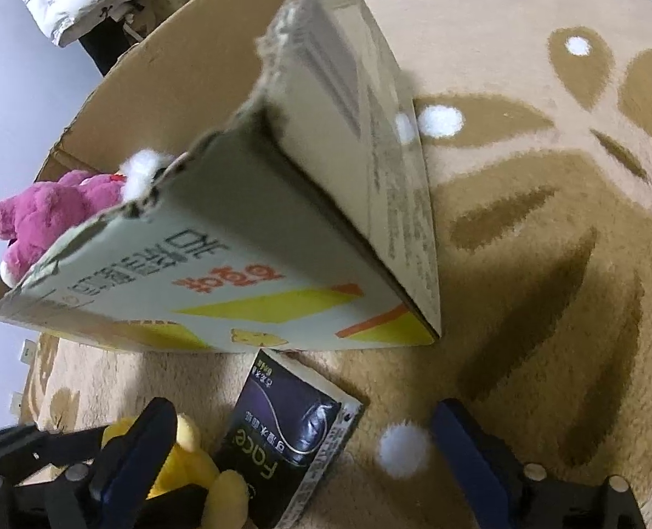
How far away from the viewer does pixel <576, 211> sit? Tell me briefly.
Seen from the camera, pixel <576, 211> lies at a depth of 10.8 centimetres.

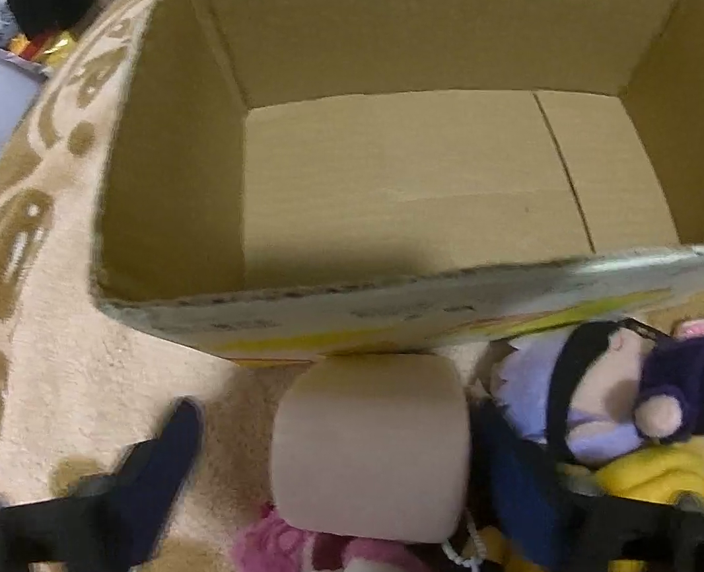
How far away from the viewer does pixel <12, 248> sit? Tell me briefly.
Seen from the camera, pixel <12, 248> lies at a depth of 20.9 centimetres.

